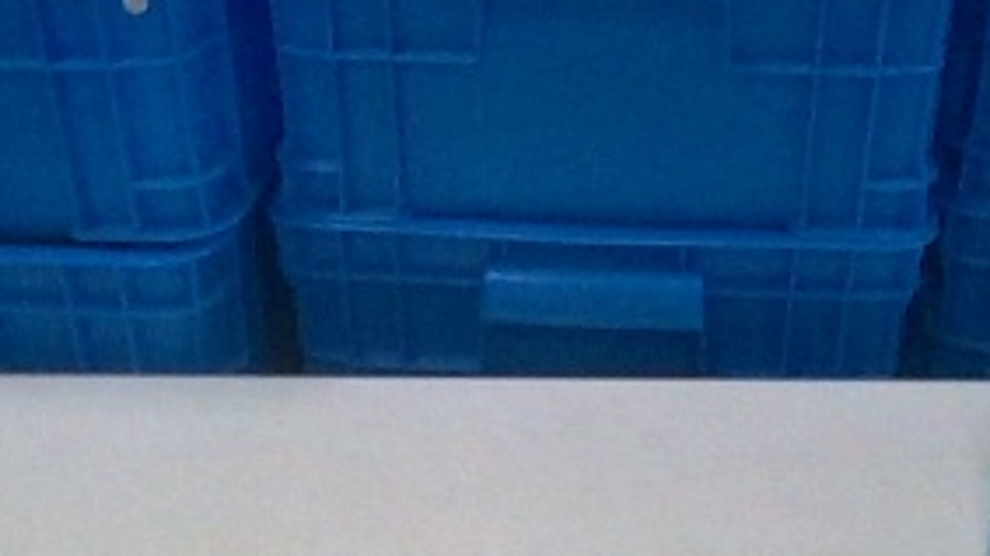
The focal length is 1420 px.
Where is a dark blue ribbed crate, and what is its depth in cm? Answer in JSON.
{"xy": [397, 295], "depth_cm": 67.8}
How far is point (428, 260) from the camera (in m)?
0.67
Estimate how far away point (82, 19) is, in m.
0.57
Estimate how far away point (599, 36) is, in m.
0.61
